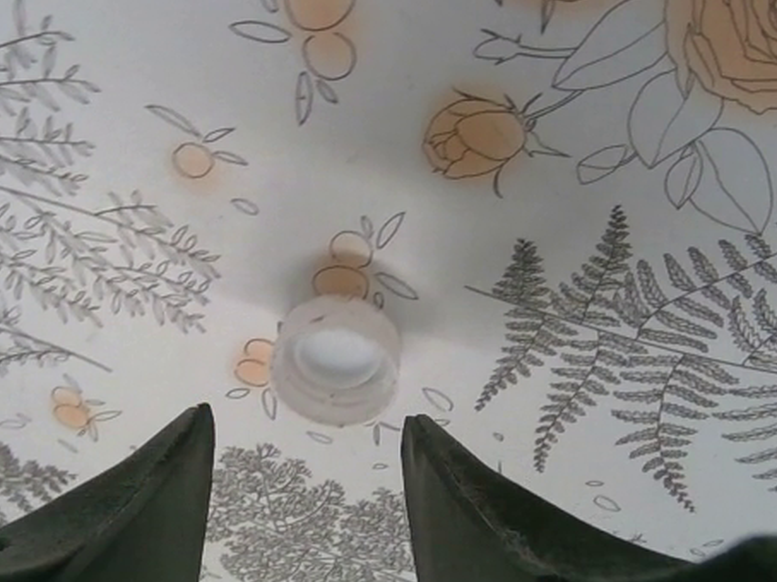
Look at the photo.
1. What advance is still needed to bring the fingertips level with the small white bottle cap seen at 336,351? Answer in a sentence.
The small white bottle cap seen at 336,351 lies ahead of the gripper tips, along the gripper axis, by 0.02m.
